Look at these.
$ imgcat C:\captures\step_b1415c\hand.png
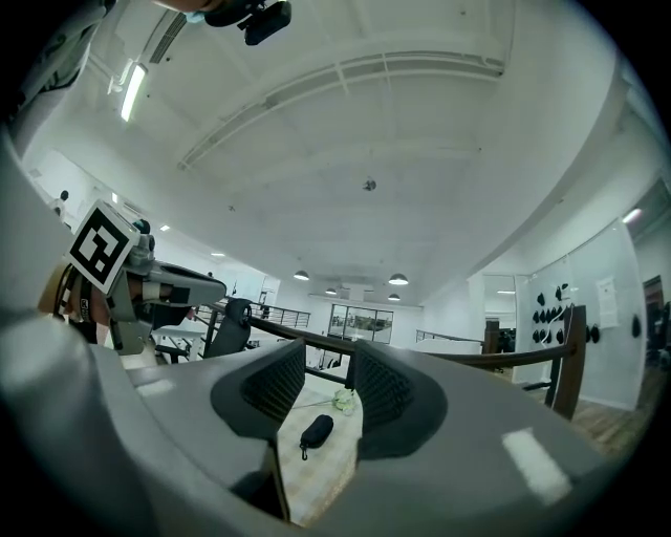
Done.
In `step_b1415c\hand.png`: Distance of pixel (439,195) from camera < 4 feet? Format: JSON {"result": false}
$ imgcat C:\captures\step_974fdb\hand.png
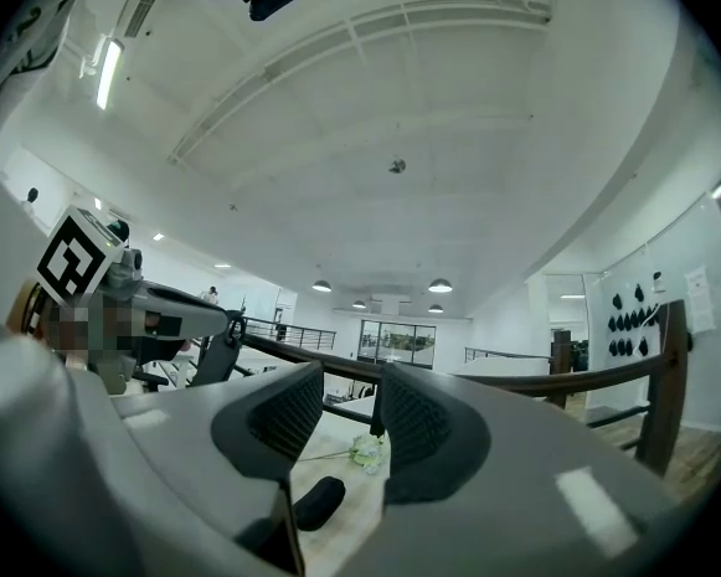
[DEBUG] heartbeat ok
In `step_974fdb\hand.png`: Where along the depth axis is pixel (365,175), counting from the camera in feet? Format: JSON {"result_ft": 8.9}
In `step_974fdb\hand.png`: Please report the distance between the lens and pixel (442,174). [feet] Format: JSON {"result_ft": 8.1}
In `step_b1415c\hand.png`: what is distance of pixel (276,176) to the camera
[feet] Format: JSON {"result_ft": 9.5}
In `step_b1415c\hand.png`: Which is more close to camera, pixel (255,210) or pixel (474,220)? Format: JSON {"result": "pixel (474,220)"}
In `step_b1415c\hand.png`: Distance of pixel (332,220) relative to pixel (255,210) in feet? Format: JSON {"result_ft": 7.1}
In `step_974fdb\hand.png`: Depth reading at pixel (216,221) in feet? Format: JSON {"result_ft": 11.0}
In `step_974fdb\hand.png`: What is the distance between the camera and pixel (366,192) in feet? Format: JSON {"result_ft": 10.1}
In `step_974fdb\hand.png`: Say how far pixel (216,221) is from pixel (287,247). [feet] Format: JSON {"result_ft": 6.6}
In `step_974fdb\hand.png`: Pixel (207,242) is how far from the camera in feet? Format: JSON {"result_ft": 11.2}
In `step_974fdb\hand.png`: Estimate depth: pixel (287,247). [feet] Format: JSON {"result_ft": 16.3}
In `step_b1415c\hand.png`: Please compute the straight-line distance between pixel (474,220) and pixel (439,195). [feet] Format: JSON {"result_ft": 3.0}
